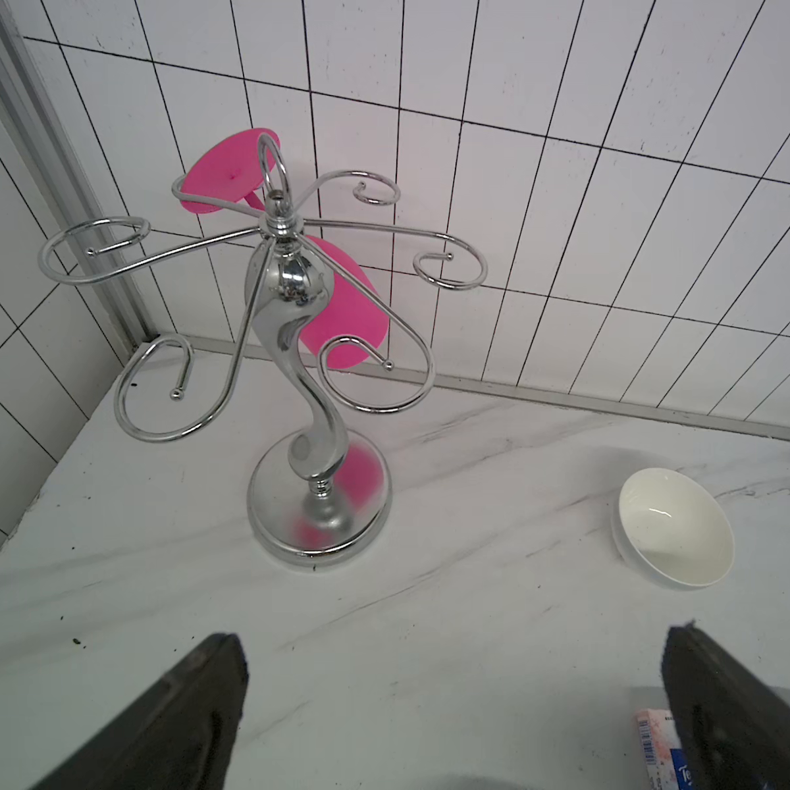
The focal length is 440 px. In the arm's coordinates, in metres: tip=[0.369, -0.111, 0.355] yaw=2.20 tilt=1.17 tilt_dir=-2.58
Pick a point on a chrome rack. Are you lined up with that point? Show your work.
Chrome rack: pixel (283, 288)
Where the gripper would land if lowered vertically: (367, 754)
Offset right in the image: about -0.080 m
Offset up in the image: about 0.189 m
Image right, in the arm's axes = (cos(yaw), sin(yaw)) = (cos(2.20), sin(2.20)) = (-0.589, 0.808)
Image up, in the arm's axes = (-sin(yaw), cos(yaw)) = (-0.808, -0.589)
Move = offset right * image right + offset up * image up = -0.080 * (-0.589, 0.808) + 0.189 * (-0.808, -0.589) = (-0.106, -0.176) m
Goal = tip + move = (0.369, -0.111) + (-0.106, -0.176) = (0.263, -0.287) m
Length of the move = sqrt((-0.106)^2 + (-0.176)^2) = 0.205 m
Lined up (within 0.02 m)? 0.205 >= 0.02, so no
